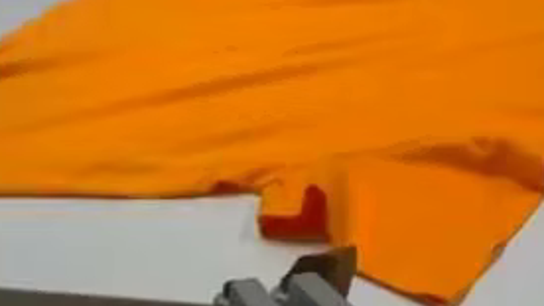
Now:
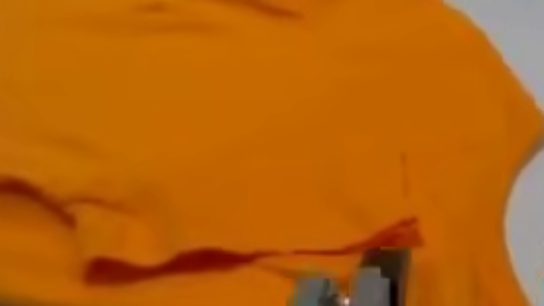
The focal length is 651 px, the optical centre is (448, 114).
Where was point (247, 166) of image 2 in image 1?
[372, 151]
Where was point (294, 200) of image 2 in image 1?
[417, 170]
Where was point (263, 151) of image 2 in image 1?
[381, 140]
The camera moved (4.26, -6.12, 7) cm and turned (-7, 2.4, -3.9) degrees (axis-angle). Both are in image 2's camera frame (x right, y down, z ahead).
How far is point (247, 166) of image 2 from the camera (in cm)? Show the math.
Match in image 1: (372, 151)
Lens distortion: small
Corrected for the turn = (372, 151) rotated by (7, -2.4, 3.9) degrees = (344, 65)
Shift in y = 65 − 166 = -101 px
Pixels from centre = 65 − 114 = -49 px
Depth = (focal length × move down − pixels from centre × move ahead) ÷ shift = (651 × (-6.12) − (-49) × 7) ÷ (-101) = (-3984.12 − (-343)) ÷ (-101) = -3641.12 ÷ (-101) = 36.1 cm
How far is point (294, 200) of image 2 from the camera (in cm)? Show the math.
Match in image 1: (417, 170)
Lens distortion: small
Corrected for the turn = (417, 170) rotated by (7, -2.4, 3.9) degrees = (389, 87)
Shift in y = 87 − 200 = -113 px
Pixels from centre = 87 − 114 = -27 px
Depth = (focal length × move down − pixels from centre × move ahead) ÷ shift = (651 × (-6.12) − (-27) × 7) ÷ (-113) = (-3984.12 − (-189)) ÷ (-113) = -3795.12 ÷ (-113) = 33.6 cm
